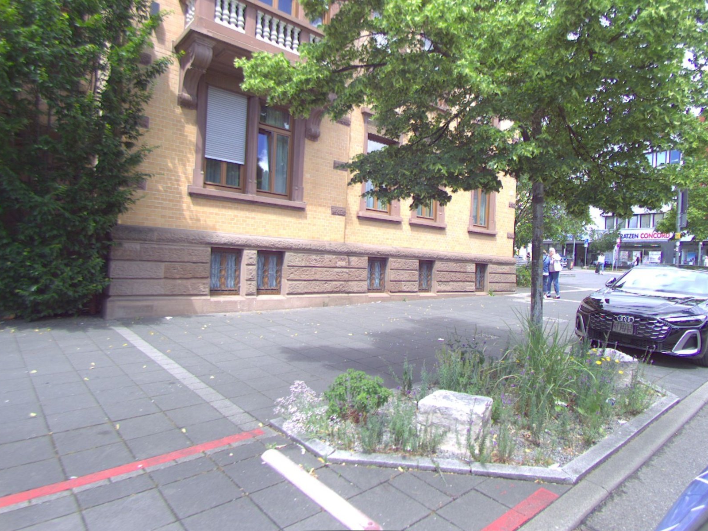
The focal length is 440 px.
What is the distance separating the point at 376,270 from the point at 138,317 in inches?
243

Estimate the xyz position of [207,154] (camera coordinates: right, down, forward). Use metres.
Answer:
(-2.94, -2.15, 8.82)

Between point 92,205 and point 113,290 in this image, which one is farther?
point 113,290

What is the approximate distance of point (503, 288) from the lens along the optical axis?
1539 cm

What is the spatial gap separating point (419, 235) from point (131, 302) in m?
7.83

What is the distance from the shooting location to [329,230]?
10.6 metres

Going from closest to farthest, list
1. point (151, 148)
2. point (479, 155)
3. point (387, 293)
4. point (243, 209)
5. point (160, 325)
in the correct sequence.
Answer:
point (479, 155), point (160, 325), point (151, 148), point (243, 209), point (387, 293)

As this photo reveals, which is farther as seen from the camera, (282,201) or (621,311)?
(282,201)

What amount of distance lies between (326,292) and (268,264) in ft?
5.23

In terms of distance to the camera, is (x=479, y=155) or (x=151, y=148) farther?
(x=151, y=148)

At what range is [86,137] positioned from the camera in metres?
7.39

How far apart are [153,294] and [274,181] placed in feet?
11.3

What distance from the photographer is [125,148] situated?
729 centimetres

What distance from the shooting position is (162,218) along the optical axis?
822 cm

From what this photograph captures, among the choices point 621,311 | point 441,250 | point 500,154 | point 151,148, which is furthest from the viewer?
point 441,250

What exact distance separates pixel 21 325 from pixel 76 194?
7.87 feet

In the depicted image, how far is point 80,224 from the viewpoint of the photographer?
672 cm

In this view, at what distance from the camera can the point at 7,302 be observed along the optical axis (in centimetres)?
680

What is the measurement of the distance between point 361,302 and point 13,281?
698 centimetres

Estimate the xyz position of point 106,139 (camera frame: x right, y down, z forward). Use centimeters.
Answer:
(-370, -182, 659)

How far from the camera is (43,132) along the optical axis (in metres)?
6.68

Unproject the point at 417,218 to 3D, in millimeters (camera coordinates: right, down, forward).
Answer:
(1828, -1283, 12563)

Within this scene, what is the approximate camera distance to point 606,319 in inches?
290
